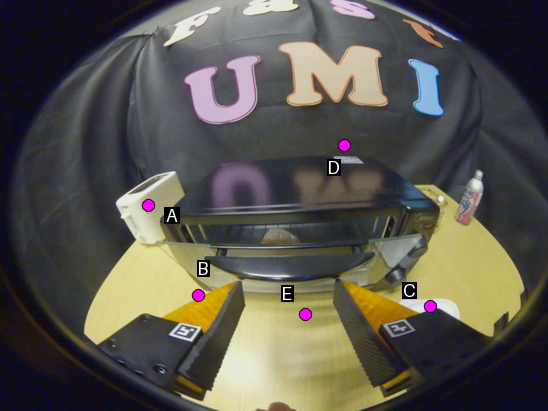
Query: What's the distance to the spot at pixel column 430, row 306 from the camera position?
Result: 183 mm.
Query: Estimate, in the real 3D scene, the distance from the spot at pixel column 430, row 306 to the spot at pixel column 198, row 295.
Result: 411 mm.
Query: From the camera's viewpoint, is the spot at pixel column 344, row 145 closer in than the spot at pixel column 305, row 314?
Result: No.
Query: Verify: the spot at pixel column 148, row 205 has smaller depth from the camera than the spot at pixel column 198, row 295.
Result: No.
